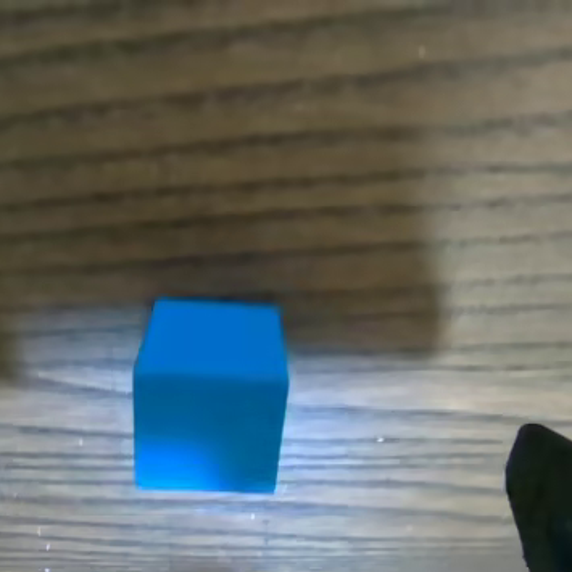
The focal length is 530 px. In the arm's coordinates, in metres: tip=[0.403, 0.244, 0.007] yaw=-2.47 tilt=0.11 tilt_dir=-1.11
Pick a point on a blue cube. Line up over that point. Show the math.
Blue cube: at (210, 395)
Where the gripper would land: (244, 457)
Offset right in the image ≈ -0.006 m
Offset up in the image ≈ 0.016 m
Image right, in the arm's axes = (cos(yaw), sin(yaw)) = (cos(-2.47), sin(-2.47)) = (-0.783, -0.622)
Image up, in the arm's axes = (-sin(yaw), cos(yaw)) = (0.622, -0.783)
Move = offset right * image right + offset up * image up = -0.006 * (-0.783, -0.622) + 0.016 * (0.622, -0.783) = (0.015, -0.009) m
New position = tip + move = (0.403, 0.244) + (0.015, -0.009) = (0.418, 0.235) m
Distance to move = sqrt(0.015^2 + (-0.009)^2) = 0.017 m
Lined up to begin with (within 0.02 m)? 0.017 < 0.02, so yes
